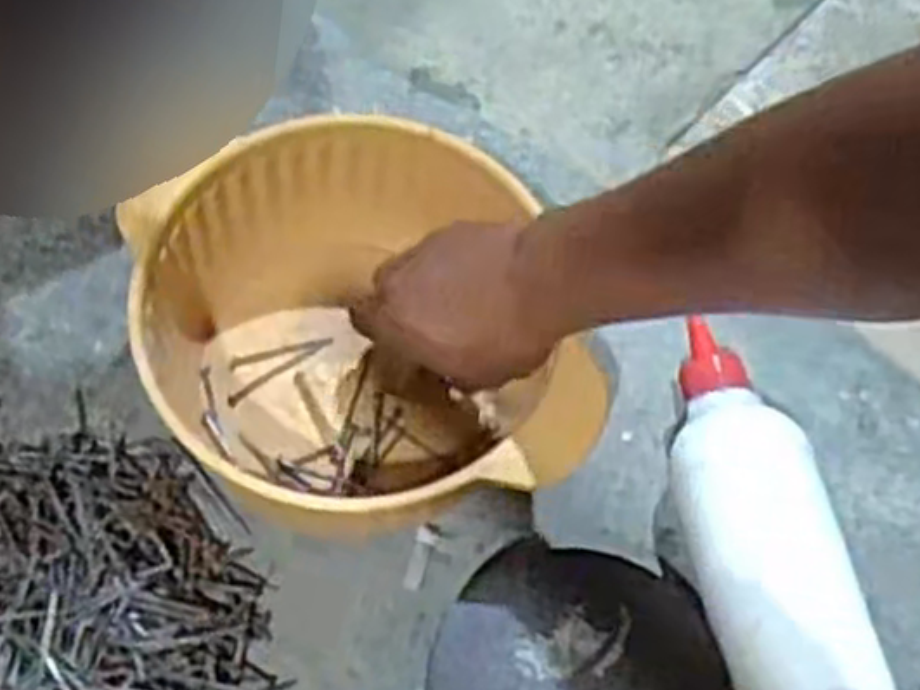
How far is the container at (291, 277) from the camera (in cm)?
63.8
